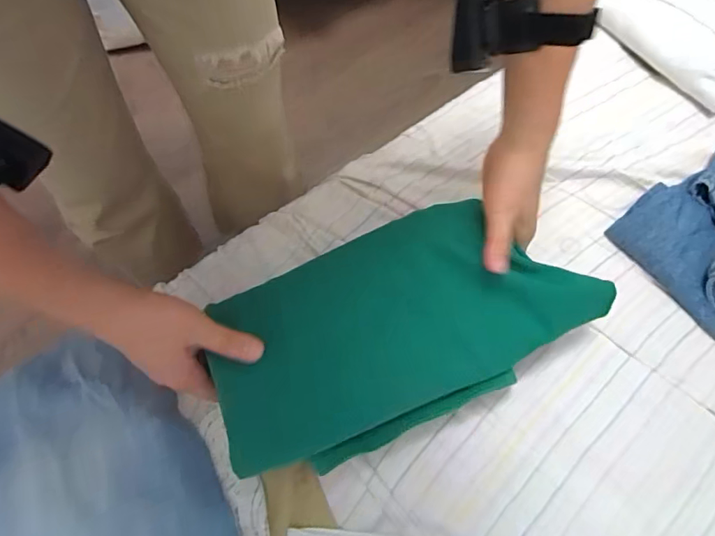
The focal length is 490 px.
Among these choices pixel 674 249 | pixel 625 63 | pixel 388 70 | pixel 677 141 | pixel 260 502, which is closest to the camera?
pixel 260 502

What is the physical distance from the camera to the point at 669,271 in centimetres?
45.6

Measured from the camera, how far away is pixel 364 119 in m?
1.292

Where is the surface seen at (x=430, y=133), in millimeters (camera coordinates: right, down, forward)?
(87, -160, 575)

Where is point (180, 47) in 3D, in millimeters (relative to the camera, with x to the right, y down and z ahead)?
(-185, -232, 518)

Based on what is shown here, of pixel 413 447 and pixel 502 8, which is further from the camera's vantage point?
pixel 413 447

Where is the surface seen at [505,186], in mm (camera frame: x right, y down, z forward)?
(116, -64, 380)

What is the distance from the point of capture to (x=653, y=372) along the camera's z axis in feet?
1.423

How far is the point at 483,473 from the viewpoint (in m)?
0.403

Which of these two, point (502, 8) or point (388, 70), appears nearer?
point (502, 8)

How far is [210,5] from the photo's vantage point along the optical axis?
493mm

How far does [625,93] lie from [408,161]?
0.316 m

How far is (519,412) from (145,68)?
98.5 centimetres

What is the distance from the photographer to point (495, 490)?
0.398 m

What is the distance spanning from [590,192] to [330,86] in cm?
92.4

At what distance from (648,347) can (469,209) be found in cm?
21.0

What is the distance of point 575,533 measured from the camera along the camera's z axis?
1.259 feet

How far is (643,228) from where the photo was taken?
1.543 feet

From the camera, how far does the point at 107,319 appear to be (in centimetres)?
34.2

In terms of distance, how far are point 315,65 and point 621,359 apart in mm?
1110

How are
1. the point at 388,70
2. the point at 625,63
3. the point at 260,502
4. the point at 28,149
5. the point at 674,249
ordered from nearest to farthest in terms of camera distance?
the point at 28,149
the point at 260,502
the point at 674,249
the point at 625,63
the point at 388,70

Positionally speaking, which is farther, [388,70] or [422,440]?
[388,70]

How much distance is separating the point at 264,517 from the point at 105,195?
43.6cm
